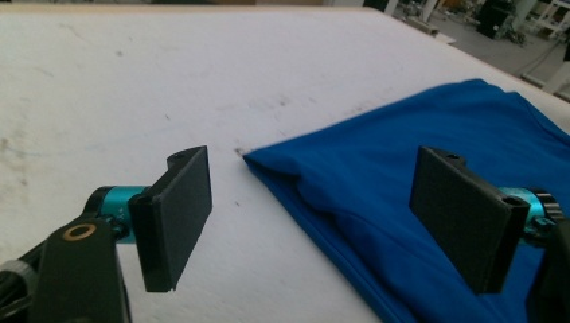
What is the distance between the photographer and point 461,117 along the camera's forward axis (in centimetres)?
29.7

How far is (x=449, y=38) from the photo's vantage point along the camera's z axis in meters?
3.074

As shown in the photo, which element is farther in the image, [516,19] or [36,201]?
[516,19]

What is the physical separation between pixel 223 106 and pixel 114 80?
0.284ft

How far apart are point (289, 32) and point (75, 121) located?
28.5cm

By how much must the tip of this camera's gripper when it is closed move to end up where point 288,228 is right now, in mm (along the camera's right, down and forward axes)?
(-8, 29, 48)

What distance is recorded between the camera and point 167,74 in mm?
247

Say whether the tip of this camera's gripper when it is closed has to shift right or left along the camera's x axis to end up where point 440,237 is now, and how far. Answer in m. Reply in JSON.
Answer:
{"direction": "right", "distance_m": 0.038}

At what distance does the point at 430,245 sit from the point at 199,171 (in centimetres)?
14.0

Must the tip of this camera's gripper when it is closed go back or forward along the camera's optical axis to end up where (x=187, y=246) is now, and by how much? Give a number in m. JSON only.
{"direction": "back", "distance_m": 0.031}

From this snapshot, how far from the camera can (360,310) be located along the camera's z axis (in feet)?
0.449

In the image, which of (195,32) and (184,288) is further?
(195,32)

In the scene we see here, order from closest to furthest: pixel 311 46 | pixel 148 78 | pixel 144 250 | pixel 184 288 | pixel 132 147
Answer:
1. pixel 144 250
2. pixel 184 288
3. pixel 132 147
4. pixel 148 78
5. pixel 311 46

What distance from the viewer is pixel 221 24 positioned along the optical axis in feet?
1.167

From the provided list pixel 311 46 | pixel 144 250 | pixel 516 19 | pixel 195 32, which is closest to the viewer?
pixel 144 250

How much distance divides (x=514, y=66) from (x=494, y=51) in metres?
0.384

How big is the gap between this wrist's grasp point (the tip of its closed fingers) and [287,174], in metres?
0.068

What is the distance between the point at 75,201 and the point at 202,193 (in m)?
0.092

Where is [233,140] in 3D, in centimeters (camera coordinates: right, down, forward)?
(-3.6, -1.5, 20.3)

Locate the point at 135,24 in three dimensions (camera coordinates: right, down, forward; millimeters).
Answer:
(-157, -143, 303)

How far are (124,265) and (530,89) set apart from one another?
1.891ft

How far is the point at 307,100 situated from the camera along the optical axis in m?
0.266

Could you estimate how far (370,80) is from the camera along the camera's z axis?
332 mm

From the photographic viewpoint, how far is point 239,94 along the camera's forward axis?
0.248 m

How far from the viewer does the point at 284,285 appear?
137 mm

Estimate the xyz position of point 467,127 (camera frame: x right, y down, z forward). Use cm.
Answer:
(17.9, -3.4, 28.5)
